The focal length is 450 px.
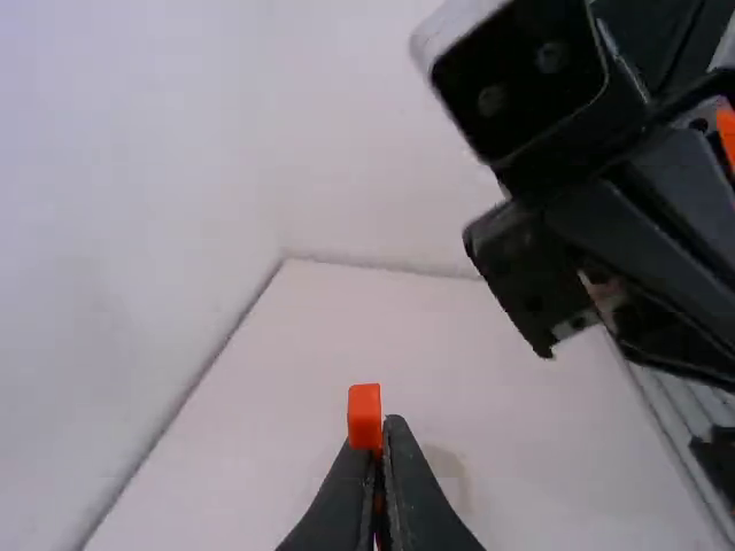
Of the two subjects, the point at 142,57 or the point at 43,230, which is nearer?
the point at 43,230

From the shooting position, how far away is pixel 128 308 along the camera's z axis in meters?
0.521

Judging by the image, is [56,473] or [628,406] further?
[628,406]

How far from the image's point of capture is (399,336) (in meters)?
0.807

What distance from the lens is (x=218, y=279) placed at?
2.449 ft

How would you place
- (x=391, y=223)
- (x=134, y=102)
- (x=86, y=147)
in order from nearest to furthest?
(x=86, y=147) < (x=134, y=102) < (x=391, y=223)

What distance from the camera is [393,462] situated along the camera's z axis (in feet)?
0.239

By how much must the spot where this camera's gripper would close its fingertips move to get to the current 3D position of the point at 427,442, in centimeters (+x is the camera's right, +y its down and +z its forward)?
(6.6, 18.0, 49.6)

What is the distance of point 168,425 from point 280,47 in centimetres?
69.3

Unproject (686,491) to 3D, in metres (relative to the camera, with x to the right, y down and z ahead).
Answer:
(0.380, 0.261, 0.547)

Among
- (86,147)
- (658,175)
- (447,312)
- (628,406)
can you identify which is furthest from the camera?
(447,312)

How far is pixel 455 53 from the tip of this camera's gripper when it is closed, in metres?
0.093

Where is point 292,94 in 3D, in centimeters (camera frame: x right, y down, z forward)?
(-16.9, -36.8, 88.8)

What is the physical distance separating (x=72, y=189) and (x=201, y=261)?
0.261 m

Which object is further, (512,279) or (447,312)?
(447,312)

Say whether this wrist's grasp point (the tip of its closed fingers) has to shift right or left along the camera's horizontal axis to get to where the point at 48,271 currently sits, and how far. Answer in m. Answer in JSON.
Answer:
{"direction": "left", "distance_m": 0.304}

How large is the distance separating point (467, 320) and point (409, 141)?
0.375 m

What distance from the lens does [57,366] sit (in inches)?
16.60

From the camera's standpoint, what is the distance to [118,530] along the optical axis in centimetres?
46.5

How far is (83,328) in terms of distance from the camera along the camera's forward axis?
0.453 m

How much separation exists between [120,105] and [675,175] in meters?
0.547

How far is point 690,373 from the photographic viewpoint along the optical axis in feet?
0.399

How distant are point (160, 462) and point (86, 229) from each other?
293mm

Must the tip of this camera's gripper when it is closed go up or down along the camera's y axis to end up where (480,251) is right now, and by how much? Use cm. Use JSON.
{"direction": "up", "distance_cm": 4.3}

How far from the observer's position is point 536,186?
152mm

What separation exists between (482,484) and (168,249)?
502 mm

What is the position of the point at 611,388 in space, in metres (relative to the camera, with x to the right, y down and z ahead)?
(0.373, 0.173, 0.709)
